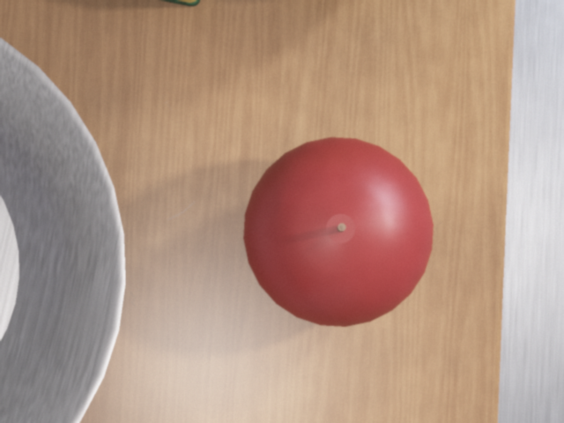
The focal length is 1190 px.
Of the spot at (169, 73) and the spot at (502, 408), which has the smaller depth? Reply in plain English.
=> Looking at the spot at (169, 73) and the spot at (502, 408), what sits nearer the lens is the spot at (169, 73).
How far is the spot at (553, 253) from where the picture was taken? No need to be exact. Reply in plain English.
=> The distance between the camera and the spot at (553, 253) comes out to 139 cm.
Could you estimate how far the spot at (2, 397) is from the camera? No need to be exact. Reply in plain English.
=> Looking through the camera, the spot at (2, 397) is about 44 cm away.
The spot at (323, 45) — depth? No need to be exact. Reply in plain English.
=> The spot at (323, 45) sits 46 cm from the camera.
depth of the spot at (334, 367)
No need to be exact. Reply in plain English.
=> From the look of it, the spot at (334, 367) is 45 cm from the camera.
